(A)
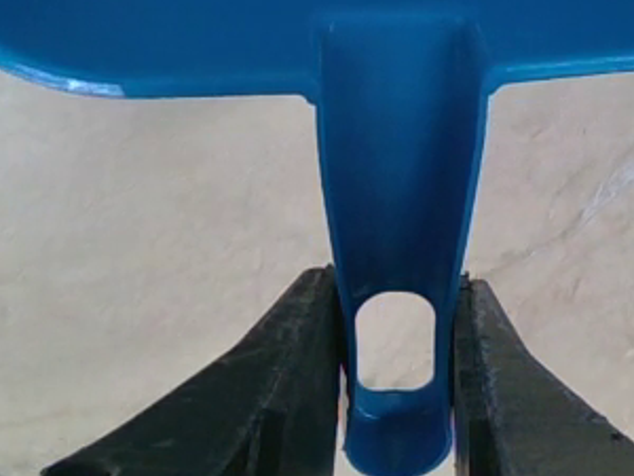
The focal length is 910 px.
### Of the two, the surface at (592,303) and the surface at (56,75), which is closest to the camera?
The nearer one is the surface at (56,75).

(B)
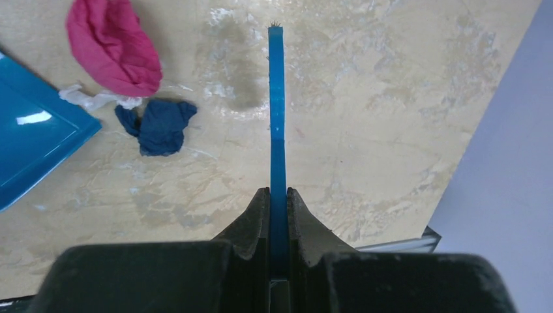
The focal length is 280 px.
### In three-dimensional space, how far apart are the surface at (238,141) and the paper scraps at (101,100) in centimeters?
12.1 cm

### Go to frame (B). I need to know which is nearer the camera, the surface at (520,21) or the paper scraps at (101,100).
Going with the paper scraps at (101,100).

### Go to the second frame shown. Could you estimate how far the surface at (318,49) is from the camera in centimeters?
Looks like 26.7 cm.

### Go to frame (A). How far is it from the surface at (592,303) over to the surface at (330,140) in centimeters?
My estimate is 15.6 cm.

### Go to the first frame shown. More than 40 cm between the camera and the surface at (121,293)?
Nope.

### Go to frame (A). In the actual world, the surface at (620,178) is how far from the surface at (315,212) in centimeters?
Roughly 7.8 cm in a straight line.

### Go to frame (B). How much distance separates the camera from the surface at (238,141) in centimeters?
Around 28.4 cm.

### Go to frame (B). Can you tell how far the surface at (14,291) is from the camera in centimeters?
Looks like 27.7 cm.

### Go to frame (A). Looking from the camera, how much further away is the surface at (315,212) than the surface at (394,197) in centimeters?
10.3 cm farther.

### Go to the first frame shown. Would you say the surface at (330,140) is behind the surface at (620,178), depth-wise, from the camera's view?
Nope.

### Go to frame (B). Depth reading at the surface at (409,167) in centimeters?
About 39.6 cm from the camera.

